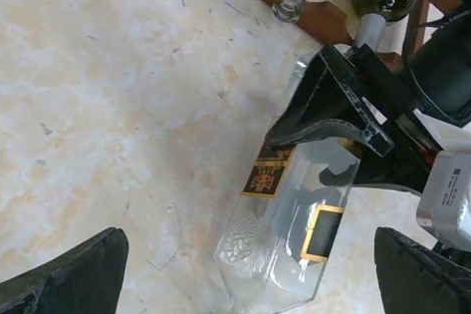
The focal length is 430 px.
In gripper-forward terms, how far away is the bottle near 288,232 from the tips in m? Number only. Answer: 0.086
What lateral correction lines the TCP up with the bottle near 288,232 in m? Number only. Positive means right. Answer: 0.027
